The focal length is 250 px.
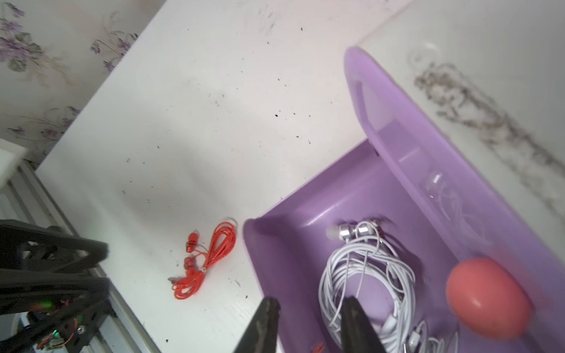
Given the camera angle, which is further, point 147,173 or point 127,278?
point 147,173

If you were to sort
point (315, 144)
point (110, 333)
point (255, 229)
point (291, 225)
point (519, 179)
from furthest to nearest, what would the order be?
point (110, 333) > point (315, 144) > point (291, 225) > point (255, 229) > point (519, 179)

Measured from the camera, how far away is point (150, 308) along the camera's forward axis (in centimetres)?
35.4

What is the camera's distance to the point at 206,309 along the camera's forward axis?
32.4 centimetres

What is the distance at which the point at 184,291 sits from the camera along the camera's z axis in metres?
0.342

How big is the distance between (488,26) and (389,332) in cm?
18.3

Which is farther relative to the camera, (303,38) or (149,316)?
(303,38)

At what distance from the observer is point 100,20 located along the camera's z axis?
1.796ft

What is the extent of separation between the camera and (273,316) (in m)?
0.087

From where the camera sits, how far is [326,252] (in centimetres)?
21.8

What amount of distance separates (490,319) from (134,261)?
0.422 metres

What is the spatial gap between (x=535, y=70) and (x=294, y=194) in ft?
0.517

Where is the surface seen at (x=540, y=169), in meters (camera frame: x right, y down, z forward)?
(0.062, -0.001, 0.055)

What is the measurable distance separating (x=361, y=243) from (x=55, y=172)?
0.580m

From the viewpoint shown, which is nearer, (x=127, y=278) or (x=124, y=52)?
(x=127, y=278)

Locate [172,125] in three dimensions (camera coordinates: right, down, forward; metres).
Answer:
(-0.182, -0.080, 0.440)

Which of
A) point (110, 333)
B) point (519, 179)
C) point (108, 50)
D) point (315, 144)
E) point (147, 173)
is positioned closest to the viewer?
point (519, 179)

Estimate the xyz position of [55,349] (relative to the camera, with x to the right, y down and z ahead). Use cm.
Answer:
(-30.0, 21.3, 37.4)

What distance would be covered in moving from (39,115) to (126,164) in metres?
0.262

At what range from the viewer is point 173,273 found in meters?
0.357

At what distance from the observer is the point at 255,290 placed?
1.010ft

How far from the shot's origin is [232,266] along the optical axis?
328 millimetres

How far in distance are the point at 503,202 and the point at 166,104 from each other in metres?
0.495
